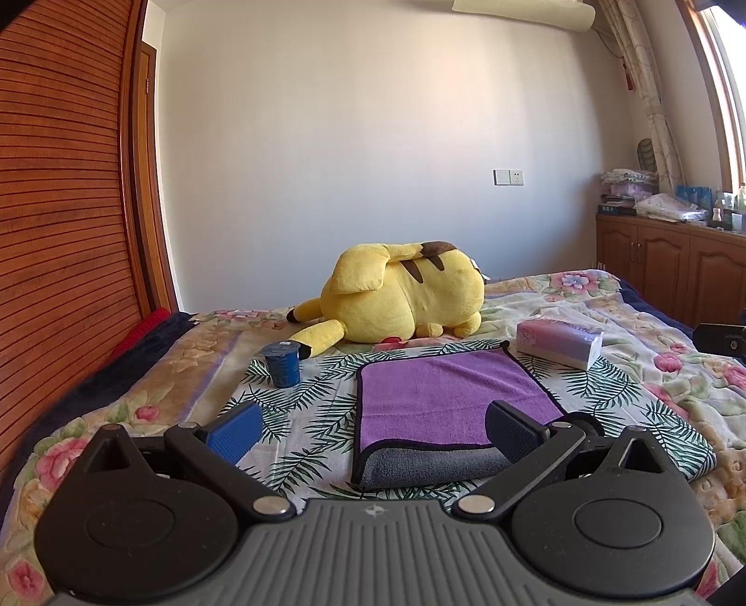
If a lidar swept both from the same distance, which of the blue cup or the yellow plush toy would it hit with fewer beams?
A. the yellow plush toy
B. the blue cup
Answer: B
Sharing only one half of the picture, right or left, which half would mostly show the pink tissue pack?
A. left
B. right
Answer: B
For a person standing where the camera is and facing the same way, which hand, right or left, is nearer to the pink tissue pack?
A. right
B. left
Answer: A
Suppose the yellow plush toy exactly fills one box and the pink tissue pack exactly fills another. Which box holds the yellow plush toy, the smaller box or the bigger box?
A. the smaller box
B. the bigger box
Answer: B
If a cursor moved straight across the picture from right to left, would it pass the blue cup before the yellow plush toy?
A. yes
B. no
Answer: B
